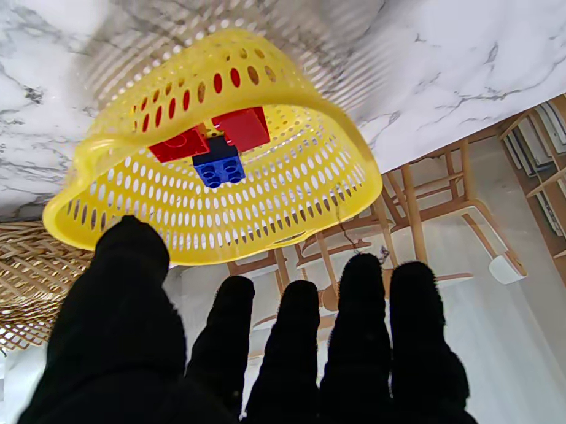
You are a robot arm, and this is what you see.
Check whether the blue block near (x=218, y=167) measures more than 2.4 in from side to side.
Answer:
No.
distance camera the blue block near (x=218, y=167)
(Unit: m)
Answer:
~0.230 m.
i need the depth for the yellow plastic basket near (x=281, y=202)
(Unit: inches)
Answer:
~10.5 in.
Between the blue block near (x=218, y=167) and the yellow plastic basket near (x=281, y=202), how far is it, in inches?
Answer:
~2.4 in.
